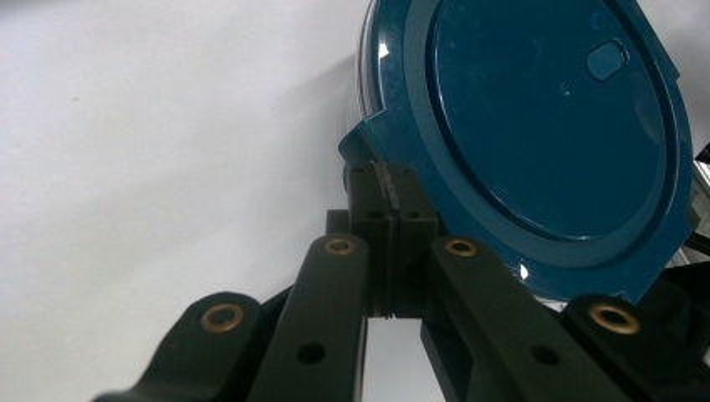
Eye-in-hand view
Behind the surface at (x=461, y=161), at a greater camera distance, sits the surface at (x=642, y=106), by 3.7 cm.
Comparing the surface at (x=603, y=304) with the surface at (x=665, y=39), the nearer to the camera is the surface at (x=603, y=304).
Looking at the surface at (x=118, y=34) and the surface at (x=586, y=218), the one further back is the surface at (x=118, y=34).
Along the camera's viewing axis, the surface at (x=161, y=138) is 14.7 cm out.
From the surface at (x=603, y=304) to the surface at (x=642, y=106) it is 11.3 cm.
